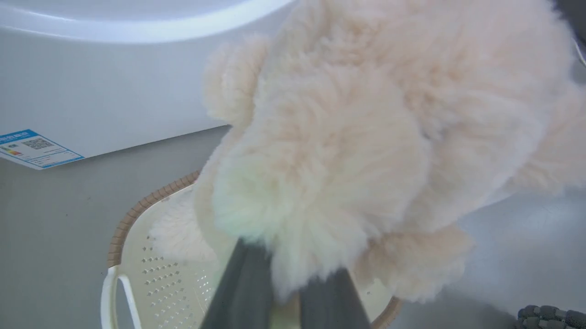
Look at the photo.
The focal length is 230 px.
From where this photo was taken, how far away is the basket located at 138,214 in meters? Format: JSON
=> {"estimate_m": 0.239}
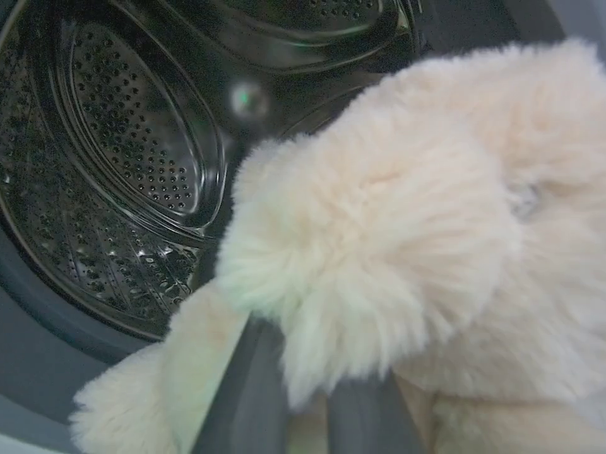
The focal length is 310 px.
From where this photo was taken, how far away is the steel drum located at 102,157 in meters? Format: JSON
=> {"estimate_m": 0.453}
